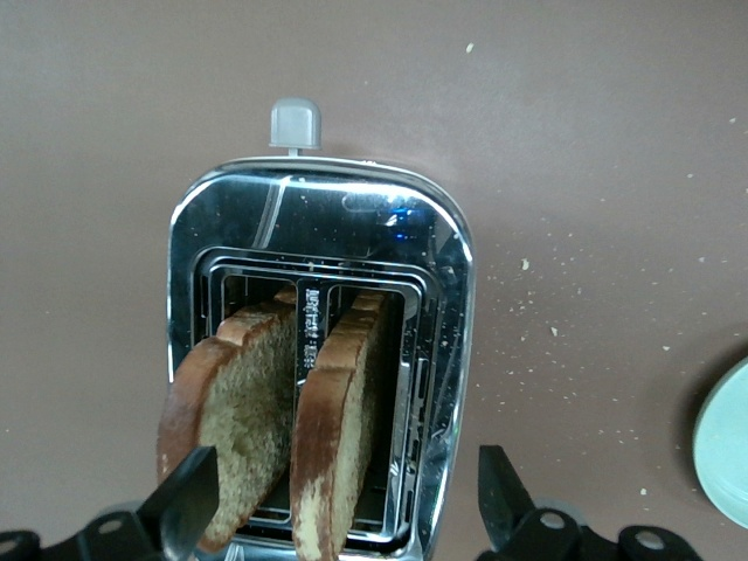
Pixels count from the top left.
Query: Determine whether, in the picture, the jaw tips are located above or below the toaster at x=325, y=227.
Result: In the picture, the jaw tips are below the toaster at x=325, y=227.
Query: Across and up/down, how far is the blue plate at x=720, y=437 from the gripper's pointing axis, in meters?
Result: Move the gripper 0.314 meters to the right and 0.093 meters down.
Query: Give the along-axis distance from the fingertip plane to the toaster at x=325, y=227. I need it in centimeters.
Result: Around 4.8 centimeters to go.
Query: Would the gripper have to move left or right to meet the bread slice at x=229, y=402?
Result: My answer: left.
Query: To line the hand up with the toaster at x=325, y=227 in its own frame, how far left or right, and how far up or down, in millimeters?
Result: To line the gripper up with the toaster at x=325, y=227 in its own frame, it should move 13 millimeters to the left and 85 millimeters up.
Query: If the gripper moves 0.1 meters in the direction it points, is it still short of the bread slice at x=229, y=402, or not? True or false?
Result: False
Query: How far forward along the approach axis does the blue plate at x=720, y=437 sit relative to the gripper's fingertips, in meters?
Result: Approximately 0.227 meters.
